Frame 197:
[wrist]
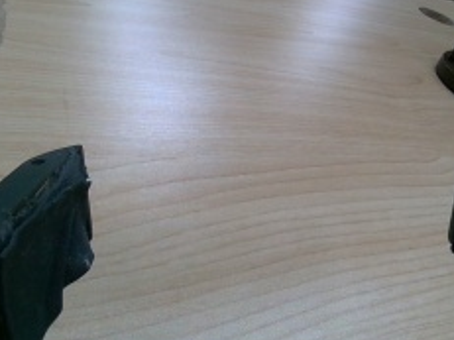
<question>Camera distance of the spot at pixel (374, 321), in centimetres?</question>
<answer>15.1 cm</answer>
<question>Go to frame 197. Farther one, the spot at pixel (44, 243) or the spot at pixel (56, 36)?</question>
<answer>the spot at pixel (56, 36)</answer>
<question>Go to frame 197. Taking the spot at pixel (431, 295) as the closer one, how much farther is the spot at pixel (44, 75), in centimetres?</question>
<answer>3.5 cm</answer>
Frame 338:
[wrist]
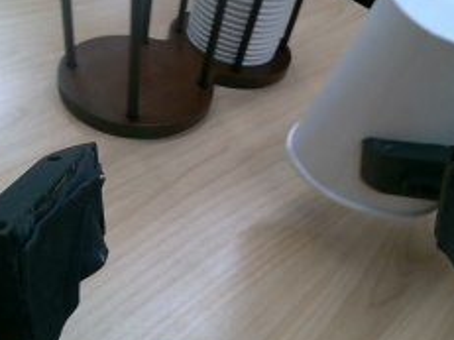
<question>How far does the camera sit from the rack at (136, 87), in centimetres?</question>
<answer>24.9 cm</answer>
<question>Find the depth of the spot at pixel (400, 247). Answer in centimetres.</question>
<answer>25.7 cm</answer>
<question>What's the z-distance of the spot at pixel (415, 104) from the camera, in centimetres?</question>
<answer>16.3 cm</answer>
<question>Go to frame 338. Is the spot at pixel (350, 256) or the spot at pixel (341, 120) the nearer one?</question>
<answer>the spot at pixel (341, 120)</answer>
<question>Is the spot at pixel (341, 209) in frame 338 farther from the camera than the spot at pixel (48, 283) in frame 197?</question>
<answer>yep</answer>
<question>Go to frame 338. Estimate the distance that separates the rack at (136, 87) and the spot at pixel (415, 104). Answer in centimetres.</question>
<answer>15.4 cm</answer>
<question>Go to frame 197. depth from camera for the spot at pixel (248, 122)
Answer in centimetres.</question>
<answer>22.2 cm</answer>
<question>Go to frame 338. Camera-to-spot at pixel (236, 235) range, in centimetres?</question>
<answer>23.7 cm</answer>
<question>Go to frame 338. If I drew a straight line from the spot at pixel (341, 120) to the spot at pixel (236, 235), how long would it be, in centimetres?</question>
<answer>9.0 cm</answer>
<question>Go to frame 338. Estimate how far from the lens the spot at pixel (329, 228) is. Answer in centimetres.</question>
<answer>25.4 cm</answer>
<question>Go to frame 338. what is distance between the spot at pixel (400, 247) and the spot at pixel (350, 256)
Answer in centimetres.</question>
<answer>3.6 cm</answer>
